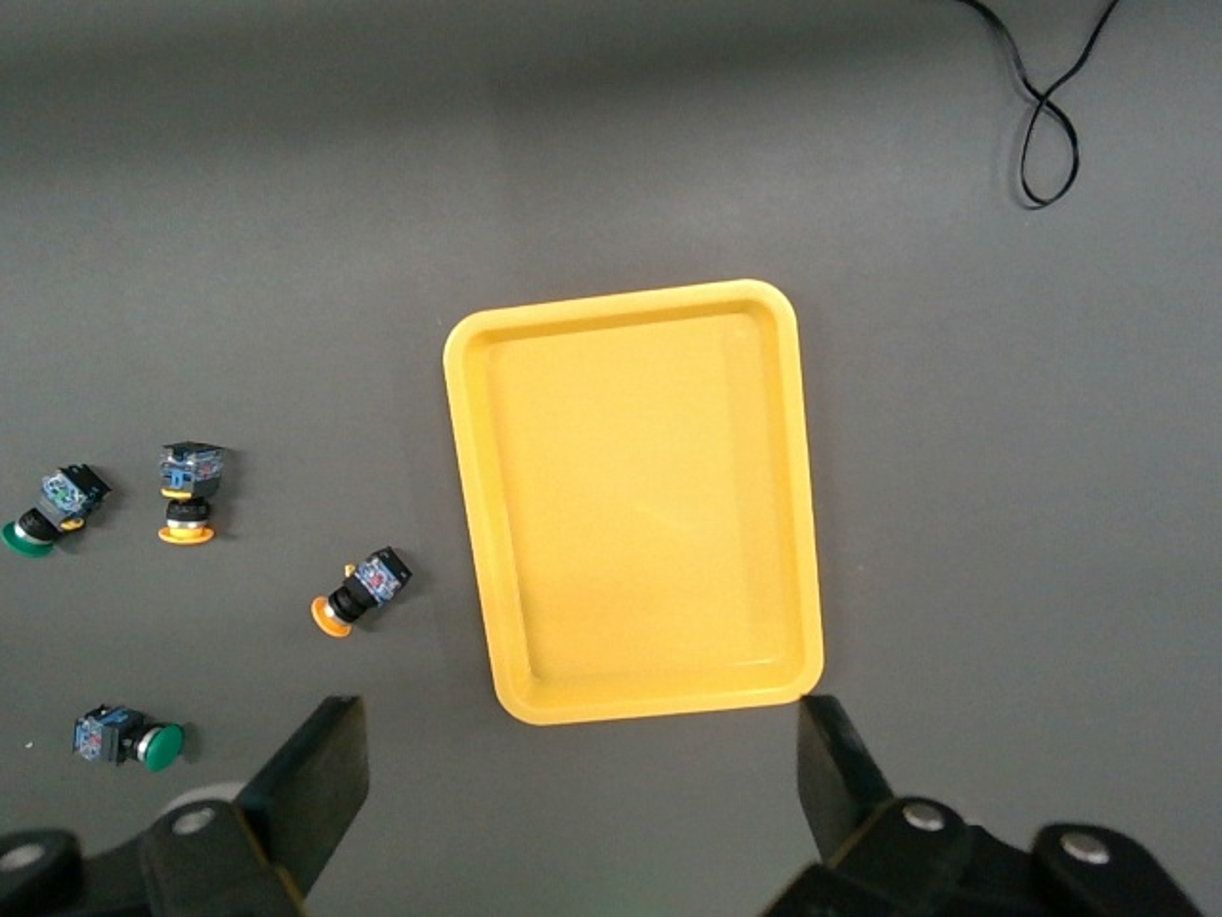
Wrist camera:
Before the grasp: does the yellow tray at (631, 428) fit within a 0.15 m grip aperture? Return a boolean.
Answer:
False
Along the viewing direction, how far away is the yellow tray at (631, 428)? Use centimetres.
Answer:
58.8
